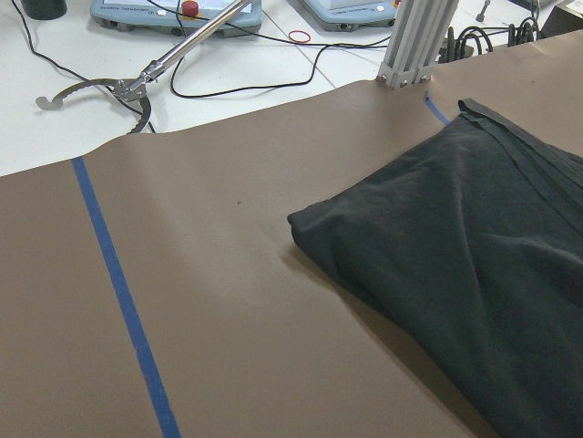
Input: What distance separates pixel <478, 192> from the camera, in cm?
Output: 43.4 centimeters
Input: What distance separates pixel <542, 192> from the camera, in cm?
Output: 44.4 centimeters
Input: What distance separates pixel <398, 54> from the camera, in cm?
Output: 49.6 centimeters
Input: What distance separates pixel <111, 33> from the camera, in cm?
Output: 73.7 centimeters
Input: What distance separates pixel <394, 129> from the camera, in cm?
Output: 48.8 centimeters
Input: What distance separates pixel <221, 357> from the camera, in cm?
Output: 30.7 centimeters
